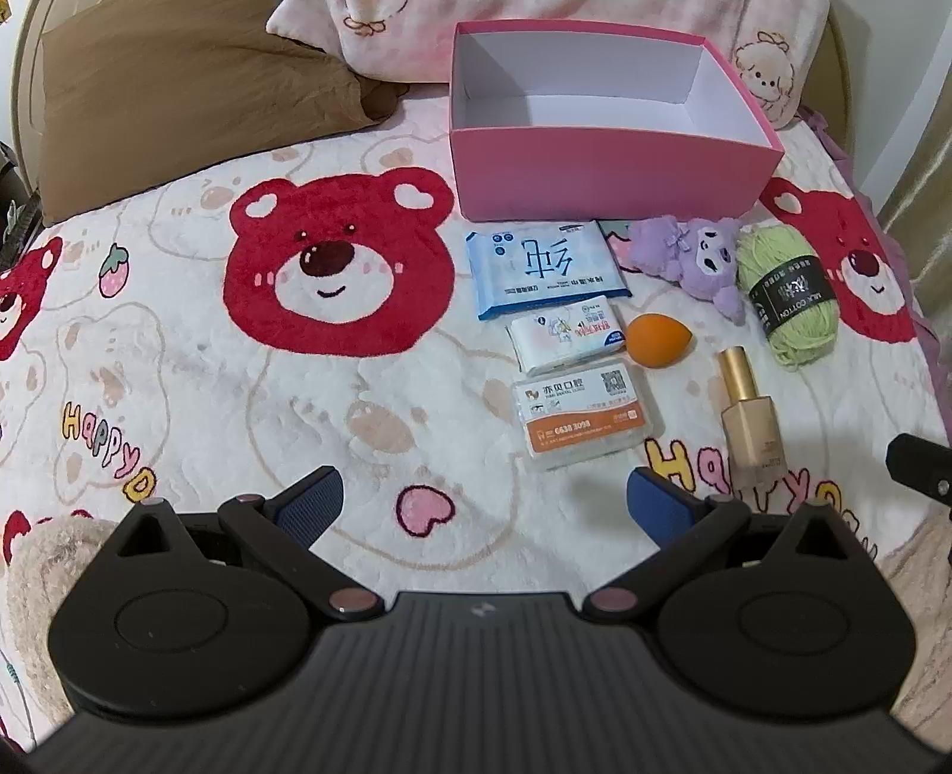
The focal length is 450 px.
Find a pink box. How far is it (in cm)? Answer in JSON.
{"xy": [619, 149], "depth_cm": 29.4}
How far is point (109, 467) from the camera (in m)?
0.293
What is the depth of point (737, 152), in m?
0.282
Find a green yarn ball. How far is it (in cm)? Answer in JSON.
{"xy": [808, 334], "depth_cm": 27.8}
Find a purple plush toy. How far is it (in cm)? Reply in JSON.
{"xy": [695, 253], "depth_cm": 32.9}
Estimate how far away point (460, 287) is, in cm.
36.3
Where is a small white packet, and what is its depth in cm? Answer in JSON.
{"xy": [580, 331], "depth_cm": 32.2}
